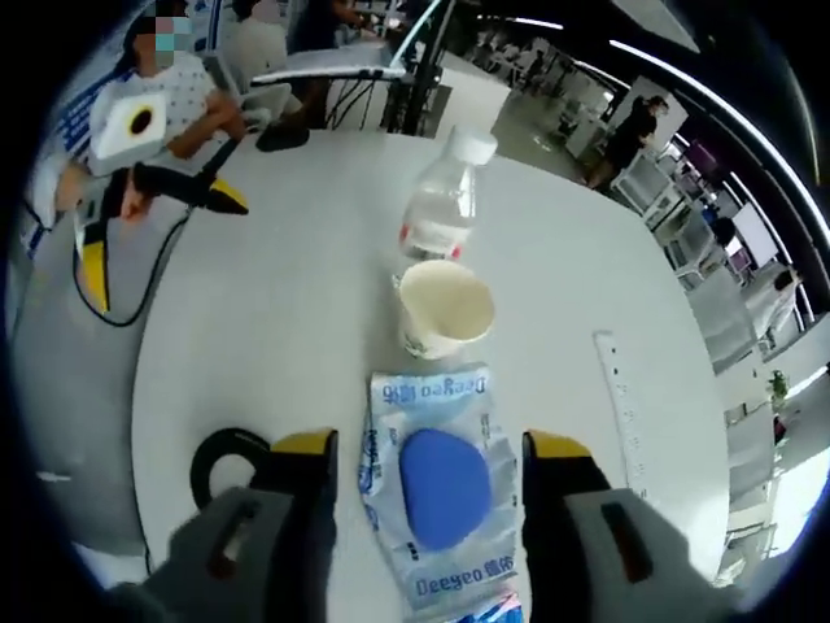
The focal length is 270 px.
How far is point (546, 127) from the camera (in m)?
3.45
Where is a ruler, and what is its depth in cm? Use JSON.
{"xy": [612, 360], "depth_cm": 32.6}
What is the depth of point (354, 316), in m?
0.26
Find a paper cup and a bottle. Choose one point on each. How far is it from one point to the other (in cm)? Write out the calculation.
Paper cup: at (448, 310), depth ≈ 19.8 cm
Bottle: at (438, 217), depth ≈ 18.7 cm
Offset in the image plane ≈ 6.7 cm
Depth offset = 19.8 - 18.7 = 1.1 cm
Total distance = √(offset in the image plane² + depth offset²) = √(6.7² + 1.1²) = 6.8 cm
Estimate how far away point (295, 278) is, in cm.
26.0
